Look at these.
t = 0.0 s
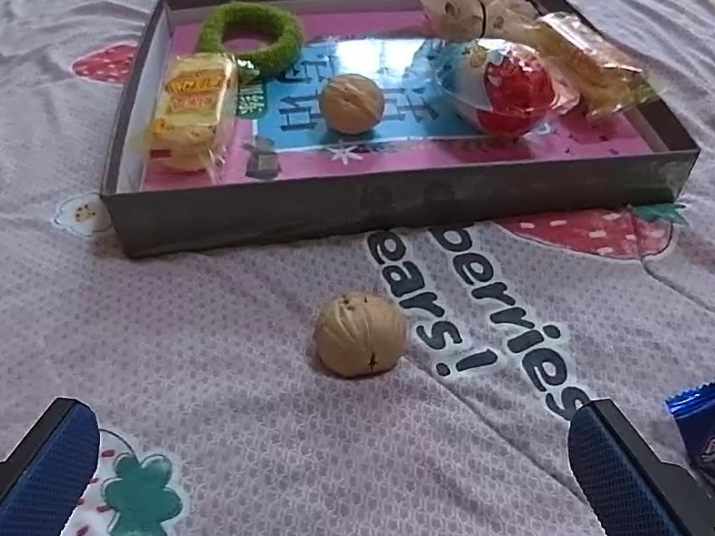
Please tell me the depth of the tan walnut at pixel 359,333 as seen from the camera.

193 millimeters

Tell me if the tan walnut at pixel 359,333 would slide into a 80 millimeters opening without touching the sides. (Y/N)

Y

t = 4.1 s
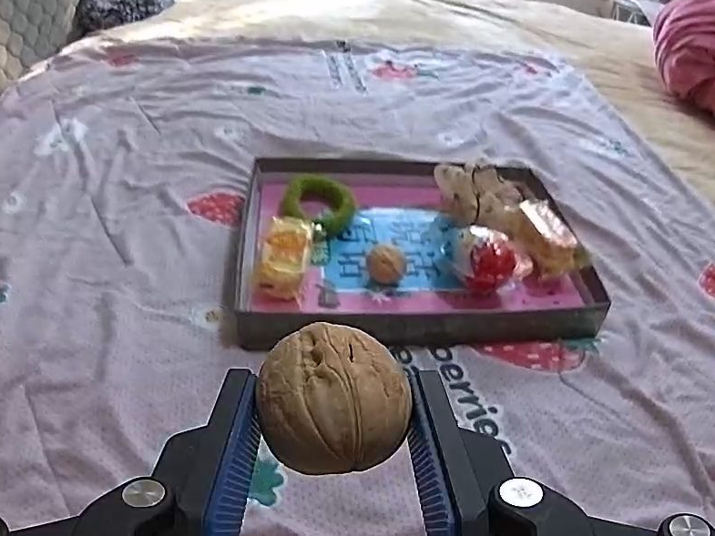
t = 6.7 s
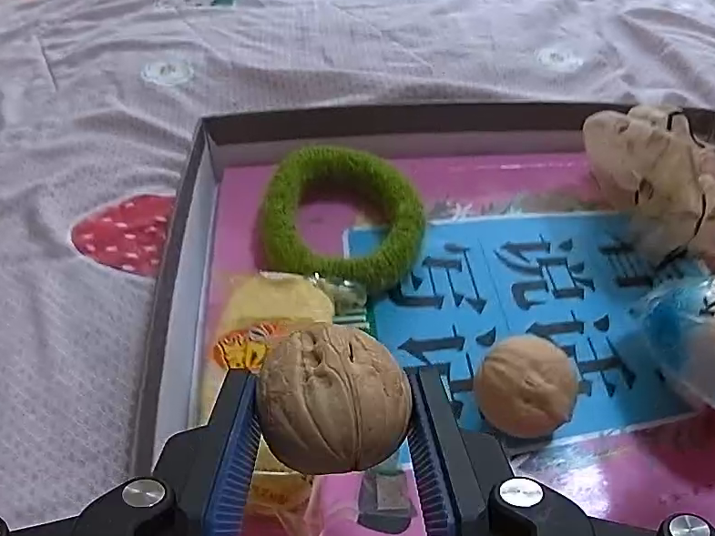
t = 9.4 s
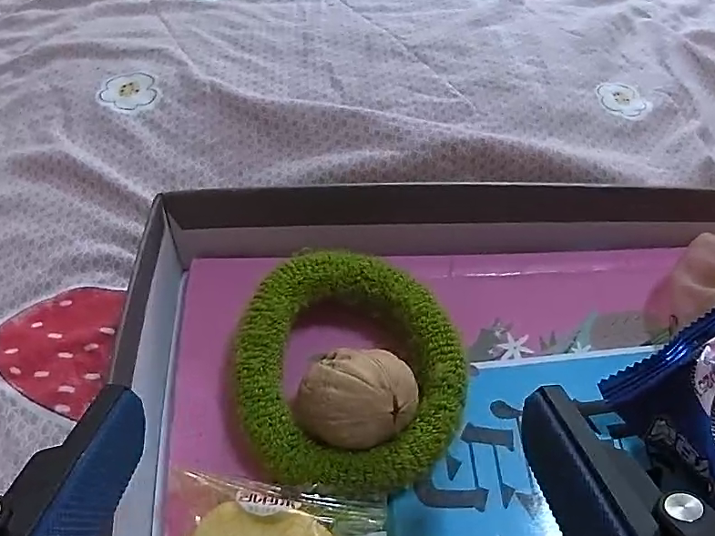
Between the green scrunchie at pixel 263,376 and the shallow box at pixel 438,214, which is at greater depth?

The shallow box

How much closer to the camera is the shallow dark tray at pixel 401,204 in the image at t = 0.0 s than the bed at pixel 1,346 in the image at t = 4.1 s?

119 millimeters

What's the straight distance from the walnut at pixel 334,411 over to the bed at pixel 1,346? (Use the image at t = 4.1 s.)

373 millimeters

